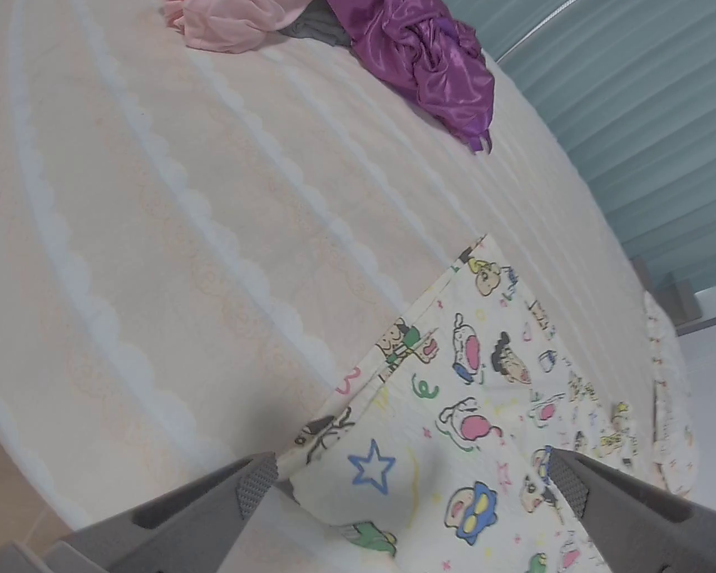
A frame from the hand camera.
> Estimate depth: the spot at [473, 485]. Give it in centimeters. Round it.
14
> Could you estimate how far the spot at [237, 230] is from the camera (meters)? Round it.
0.17
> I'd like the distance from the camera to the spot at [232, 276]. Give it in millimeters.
161
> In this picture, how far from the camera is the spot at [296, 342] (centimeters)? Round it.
16
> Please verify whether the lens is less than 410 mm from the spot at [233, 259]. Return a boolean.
True
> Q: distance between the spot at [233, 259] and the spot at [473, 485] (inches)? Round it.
8
